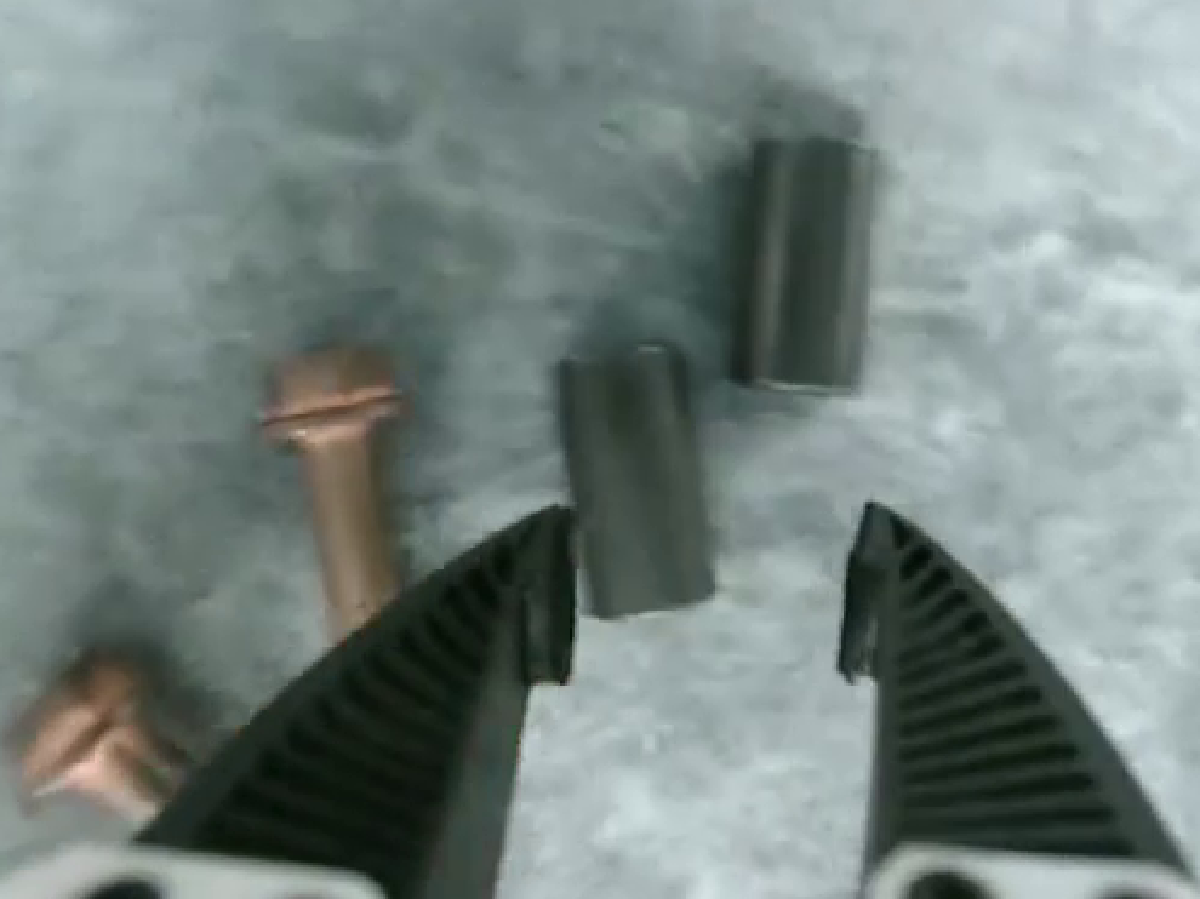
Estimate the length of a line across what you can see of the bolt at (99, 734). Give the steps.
Real size ~ 1.9 cm
Opposite edges: (21, 722), (170, 745)
Size in pixels = sqrt((170 - 21)**2 + (745 - 722)**2) = 151 px
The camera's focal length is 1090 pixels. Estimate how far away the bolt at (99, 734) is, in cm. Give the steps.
Depth = focal length * real size / size in pixels = 1090 * 1.9 / 151 = 13.7 cm
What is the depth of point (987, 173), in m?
0.160
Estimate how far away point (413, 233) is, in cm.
15.0
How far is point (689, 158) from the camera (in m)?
0.155
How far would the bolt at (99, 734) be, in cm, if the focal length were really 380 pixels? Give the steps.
Depth = focal length * real size / size in pixels = 380 * 1.9 / 151 = 4.8 cm
